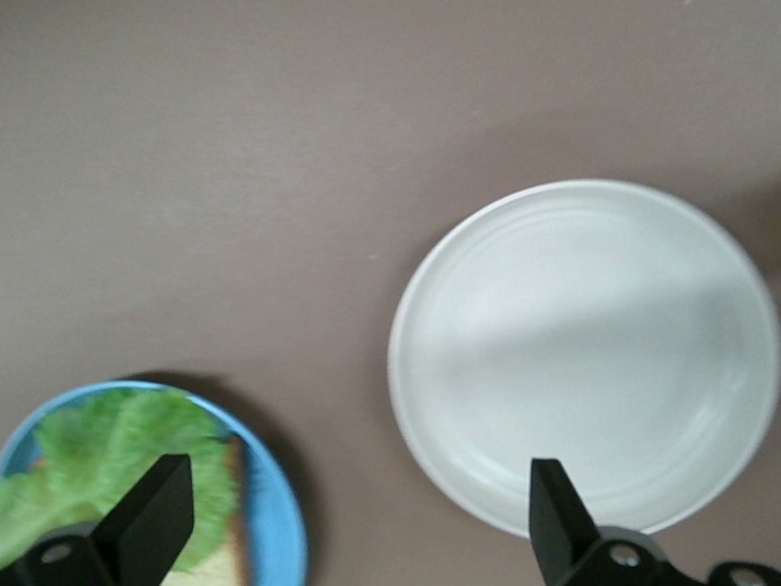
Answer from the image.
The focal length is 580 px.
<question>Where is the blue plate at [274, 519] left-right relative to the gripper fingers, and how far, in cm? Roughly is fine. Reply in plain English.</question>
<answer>Roughly 7 centimetres to the left for the blue plate.</answer>
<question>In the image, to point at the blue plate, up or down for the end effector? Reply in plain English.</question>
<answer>Move the hand down.</answer>
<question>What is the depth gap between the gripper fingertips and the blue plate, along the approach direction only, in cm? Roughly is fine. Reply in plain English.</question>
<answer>The blue plate is 18 centimetres ahead.</answer>
